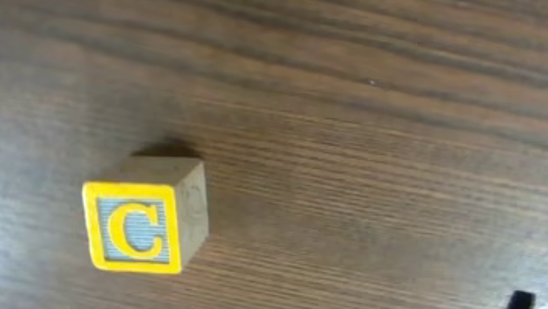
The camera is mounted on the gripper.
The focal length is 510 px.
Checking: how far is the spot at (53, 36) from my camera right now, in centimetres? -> around 17.8 cm
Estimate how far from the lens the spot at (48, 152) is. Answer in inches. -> around 7.5 in
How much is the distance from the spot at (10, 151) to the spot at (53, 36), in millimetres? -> around 48 mm
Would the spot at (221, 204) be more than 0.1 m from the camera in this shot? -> yep
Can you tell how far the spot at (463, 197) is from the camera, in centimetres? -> around 16.8 cm
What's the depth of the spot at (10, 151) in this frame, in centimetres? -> around 19.4 cm
